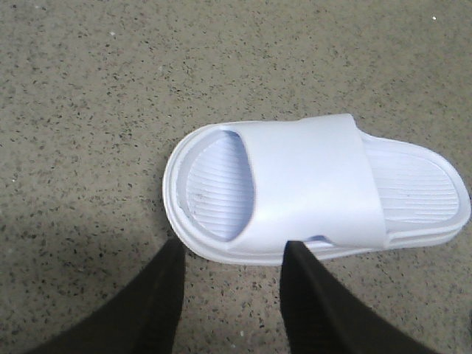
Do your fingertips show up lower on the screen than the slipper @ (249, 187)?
yes

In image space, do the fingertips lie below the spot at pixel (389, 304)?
no

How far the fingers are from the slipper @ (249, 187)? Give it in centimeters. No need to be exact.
about 10 centimetres

